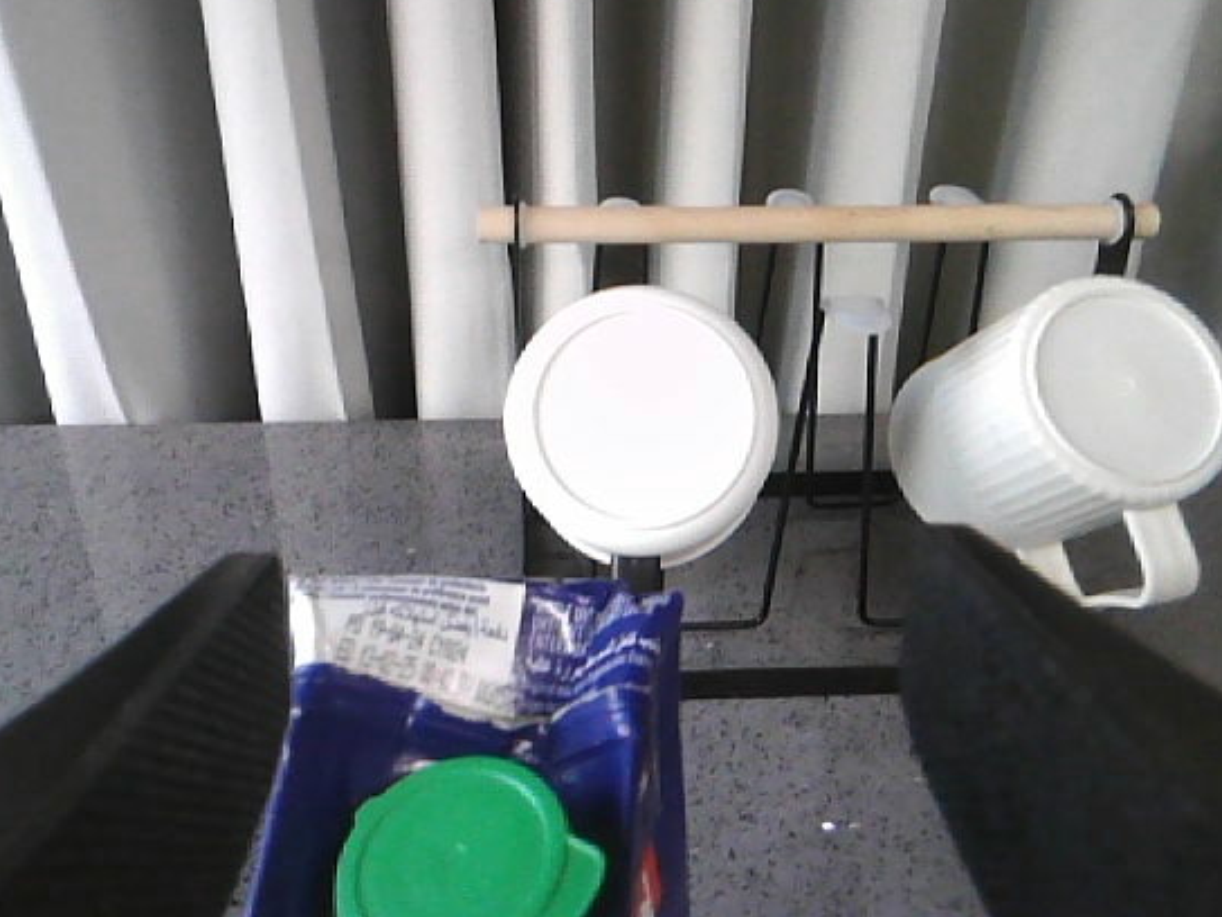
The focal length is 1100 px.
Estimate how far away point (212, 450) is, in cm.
56.2
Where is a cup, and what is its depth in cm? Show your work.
Pixel: (1081, 414)
Edges: (945, 355), (1198, 487)
Size in the image = √((1198 − 945)² + (487 − 355)²) = 285 px
Physical size ≈ 9.0 cm
Depth = focal length × physical size / size in the image = 1100 × 9.0 / 285 = 34.7 cm
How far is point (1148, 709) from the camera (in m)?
0.076
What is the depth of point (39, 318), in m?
0.548
